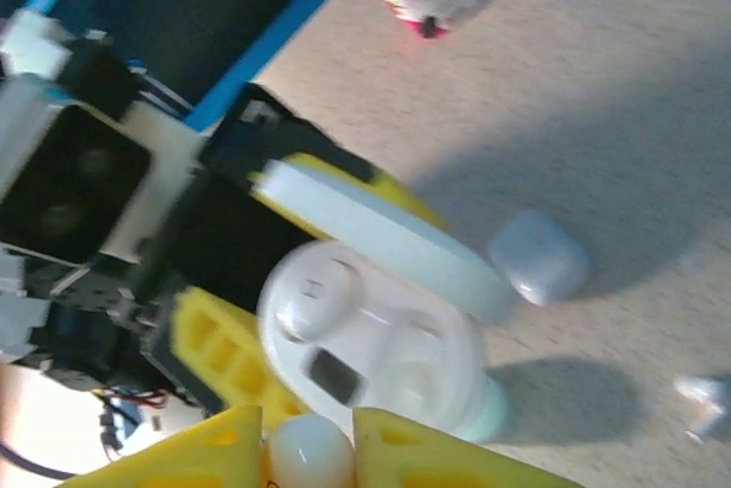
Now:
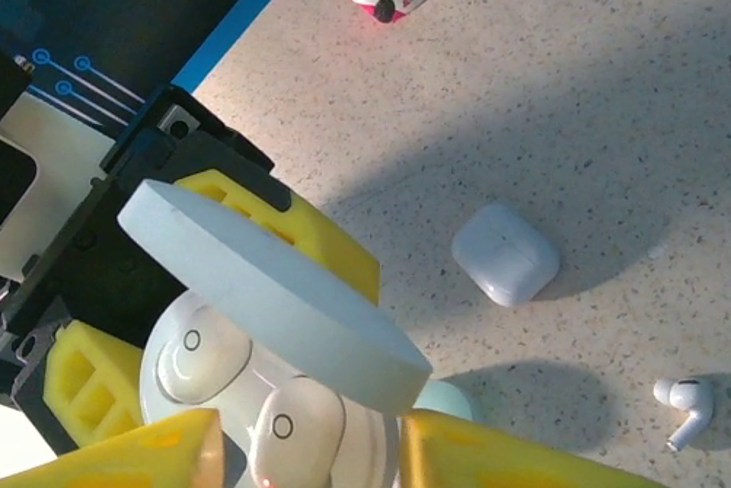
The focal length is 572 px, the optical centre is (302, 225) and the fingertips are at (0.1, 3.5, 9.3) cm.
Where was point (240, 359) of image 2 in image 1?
[354, 301]
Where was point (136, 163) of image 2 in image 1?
[235, 150]
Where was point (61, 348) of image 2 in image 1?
[183, 311]
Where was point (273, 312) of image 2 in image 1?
[410, 250]
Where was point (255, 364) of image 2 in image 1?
[362, 303]
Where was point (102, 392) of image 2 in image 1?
[225, 343]
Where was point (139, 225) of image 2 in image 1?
[283, 190]
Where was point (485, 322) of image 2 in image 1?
[519, 320]
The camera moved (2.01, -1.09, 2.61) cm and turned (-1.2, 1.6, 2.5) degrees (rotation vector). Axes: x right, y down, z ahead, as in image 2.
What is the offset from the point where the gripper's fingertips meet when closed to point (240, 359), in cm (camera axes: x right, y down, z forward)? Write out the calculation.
Same point in image 1: (354, 301)
Lens distortion: small
Without the rotation = (354, 301) rotated by (1.2, -1.6, -2.5) degrees = (341, 287)
Shift in x = 341 - 240 = 101 px
Pixels from centre = 341 - 302 = 39 px
Depth = (focal length × move right - pixels from centre × move ahead) / shift = (572 × 2.01 - 39 × 2.61) / 101 = (1149.72 - 101.79) / 101 = 1047.93 / 101 = 10.4 cm
Right of the camera = (x - centre x) × depth / focal length = (240 - 302) × 10.4 / 572 = -1.1 cm
Down from the camera = (y - centre y) × depth / focal length = (359 - 225) × 10.4 / 572 = 2.4 cm
Offset = (right, down, depth) - fingertips = (-1.1, 2.4, 10.4) - (0.1, 3.5, 9.3) = (-1.2, -1.1, 1.1) cm
Between the fingers? maybe
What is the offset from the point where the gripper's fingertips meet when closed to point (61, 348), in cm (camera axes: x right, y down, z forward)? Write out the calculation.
Same point in image 1: (183, 311)
Lens distortion: small
Without the rotation = (183, 311) rotated by (1.2, -1.6, -2.5) degrees = (170, 305)
Shift in x = 170 - 61 = 109 px
Pixels from centre = 170 - 302 = -132 px
Depth = (focal length × move right - pixels from centre × move ahead) / shift = (572 × 2.01 - (-132) × 2.61) / 109 = (1149.72 - (-344.52)) / 109 = 1494.24 / 109 = 13.7 cm
Right of the camera = (x - centre x) × depth / focal length = (61 - 302) × 13.7 / 572 = -5.8 cm
Down from the camera = (y - centre y) × depth / focal length = (348 - 225) × 13.7 / 572 = 2.9 cm
Offset = (right, down, depth) - fingertips = (-5.8, 2.9, 13.7) - (0.1, 3.5, 9.3) = (-5.9, -0.6, 4.4) cm
Between the fingers? no
